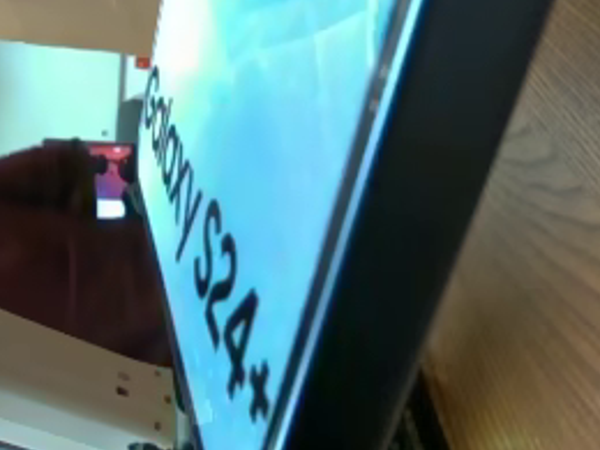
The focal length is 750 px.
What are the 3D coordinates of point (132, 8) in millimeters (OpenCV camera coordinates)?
(-192, -248, 839)

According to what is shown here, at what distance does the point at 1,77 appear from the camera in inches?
132.24

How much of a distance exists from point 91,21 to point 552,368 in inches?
25.99

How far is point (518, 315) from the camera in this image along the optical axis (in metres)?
0.41

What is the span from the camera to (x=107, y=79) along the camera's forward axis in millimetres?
3457

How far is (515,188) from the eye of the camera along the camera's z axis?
423 mm

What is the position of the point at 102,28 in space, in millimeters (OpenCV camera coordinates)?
(-229, -227, 847)

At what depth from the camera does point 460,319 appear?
47.6 centimetres

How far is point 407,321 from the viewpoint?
4.8cm

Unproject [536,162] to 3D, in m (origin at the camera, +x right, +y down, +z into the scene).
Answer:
(0.123, -0.033, 0.407)

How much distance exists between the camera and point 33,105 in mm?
3419

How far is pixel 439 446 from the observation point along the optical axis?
482 millimetres

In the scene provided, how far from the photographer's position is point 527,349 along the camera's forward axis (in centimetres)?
40.2
